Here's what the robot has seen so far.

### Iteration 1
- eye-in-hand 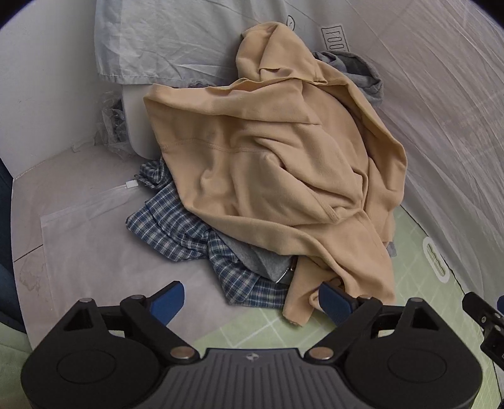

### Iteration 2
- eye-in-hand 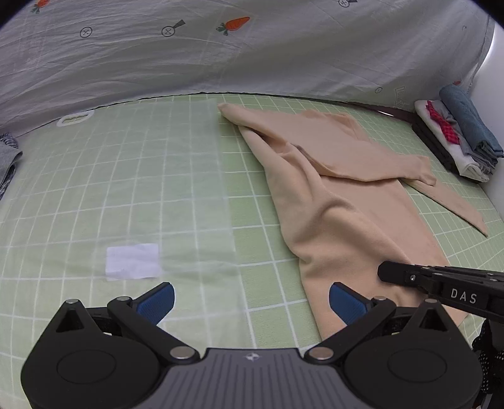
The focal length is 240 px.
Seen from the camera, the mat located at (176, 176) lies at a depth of 11.7 inches.
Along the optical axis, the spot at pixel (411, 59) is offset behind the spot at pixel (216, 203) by 5.9 inches.
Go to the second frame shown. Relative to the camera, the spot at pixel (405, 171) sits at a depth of 14.9 inches.
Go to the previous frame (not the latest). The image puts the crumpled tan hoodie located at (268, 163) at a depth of 8.1 inches.
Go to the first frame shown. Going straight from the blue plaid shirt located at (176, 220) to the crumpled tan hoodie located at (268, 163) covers 4.3 inches.
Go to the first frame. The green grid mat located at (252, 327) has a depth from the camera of 9.0 inches.
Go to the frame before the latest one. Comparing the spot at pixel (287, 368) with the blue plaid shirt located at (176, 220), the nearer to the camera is the spot at pixel (287, 368).
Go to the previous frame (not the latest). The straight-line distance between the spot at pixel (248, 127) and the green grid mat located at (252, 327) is 7.9 inches.
